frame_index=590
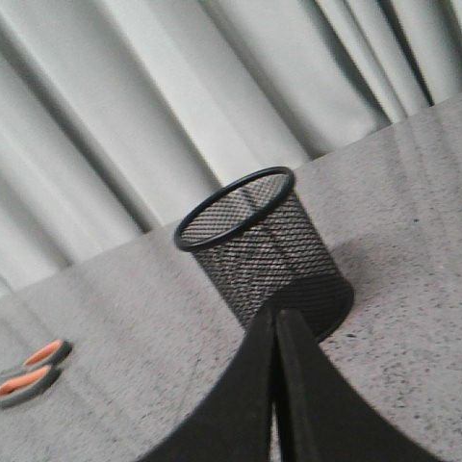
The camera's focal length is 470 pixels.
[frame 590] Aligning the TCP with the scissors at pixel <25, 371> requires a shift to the left.
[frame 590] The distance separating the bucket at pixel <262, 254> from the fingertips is 6.1 inches.
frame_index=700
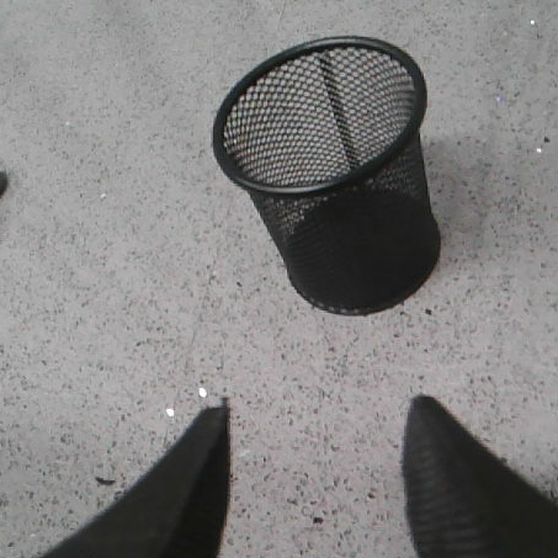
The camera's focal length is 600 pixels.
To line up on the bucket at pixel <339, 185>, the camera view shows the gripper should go up.
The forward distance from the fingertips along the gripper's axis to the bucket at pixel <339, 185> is 4.6 inches.
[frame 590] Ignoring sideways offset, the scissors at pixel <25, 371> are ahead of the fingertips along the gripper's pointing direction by 11.4 inches.
